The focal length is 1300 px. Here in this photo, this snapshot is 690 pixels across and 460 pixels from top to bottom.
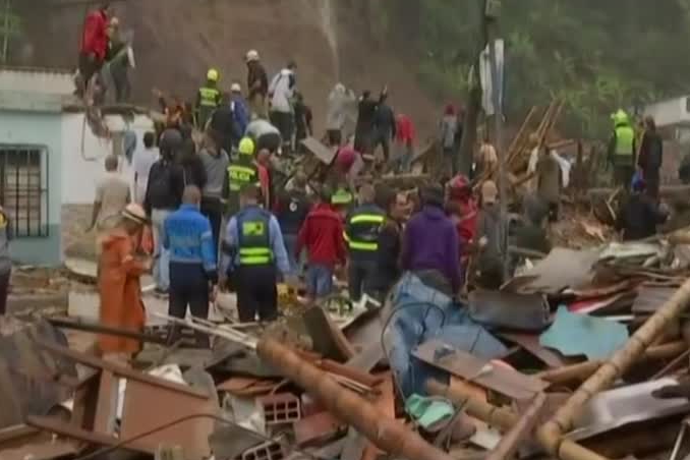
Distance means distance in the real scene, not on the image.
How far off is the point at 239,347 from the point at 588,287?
2.98 meters

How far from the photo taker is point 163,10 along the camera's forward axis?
149 feet

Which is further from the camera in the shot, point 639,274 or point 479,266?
point 479,266

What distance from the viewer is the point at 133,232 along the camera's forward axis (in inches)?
458

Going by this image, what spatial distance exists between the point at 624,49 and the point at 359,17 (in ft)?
41.7

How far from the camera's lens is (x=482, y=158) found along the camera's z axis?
22567mm

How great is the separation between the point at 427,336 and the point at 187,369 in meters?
1.82

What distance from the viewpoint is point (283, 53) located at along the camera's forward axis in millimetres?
47003

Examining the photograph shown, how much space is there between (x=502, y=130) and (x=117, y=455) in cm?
550

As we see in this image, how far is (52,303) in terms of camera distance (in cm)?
1655

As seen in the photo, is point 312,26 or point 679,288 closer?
point 679,288

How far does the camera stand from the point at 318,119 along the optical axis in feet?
140

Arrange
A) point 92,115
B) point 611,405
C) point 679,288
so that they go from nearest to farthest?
point 611,405 < point 679,288 < point 92,115

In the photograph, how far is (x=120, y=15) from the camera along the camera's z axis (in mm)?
43717

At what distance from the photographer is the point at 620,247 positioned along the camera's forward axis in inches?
468

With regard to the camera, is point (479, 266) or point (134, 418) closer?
point (134, 418)

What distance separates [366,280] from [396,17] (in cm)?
4072

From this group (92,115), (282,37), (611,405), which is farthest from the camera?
(282,37)

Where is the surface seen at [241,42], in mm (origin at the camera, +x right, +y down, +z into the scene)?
(-3711, -6745, 46804)

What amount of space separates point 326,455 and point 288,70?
1682cm

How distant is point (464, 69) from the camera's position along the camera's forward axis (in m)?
51.7

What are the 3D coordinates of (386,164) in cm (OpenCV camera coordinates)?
(77, -122, 2429)

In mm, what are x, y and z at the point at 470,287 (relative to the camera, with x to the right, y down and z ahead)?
(1206, 552, 12535)
